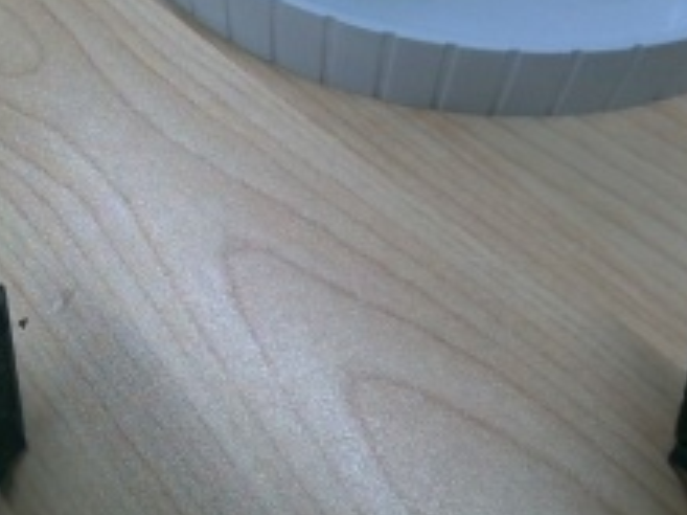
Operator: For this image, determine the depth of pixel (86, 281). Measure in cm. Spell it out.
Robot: Ten centimetres.
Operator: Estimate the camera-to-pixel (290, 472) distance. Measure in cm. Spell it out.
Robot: Nine centimetres.
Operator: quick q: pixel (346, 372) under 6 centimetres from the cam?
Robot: No.
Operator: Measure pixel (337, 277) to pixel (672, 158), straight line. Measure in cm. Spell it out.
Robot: Six centimetres.
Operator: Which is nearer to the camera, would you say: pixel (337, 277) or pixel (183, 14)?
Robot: Pixel (337, 277).
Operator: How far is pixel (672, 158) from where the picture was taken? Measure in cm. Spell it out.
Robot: Twelve centimetres.
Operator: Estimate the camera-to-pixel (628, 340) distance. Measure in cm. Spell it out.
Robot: Ten centimetres.
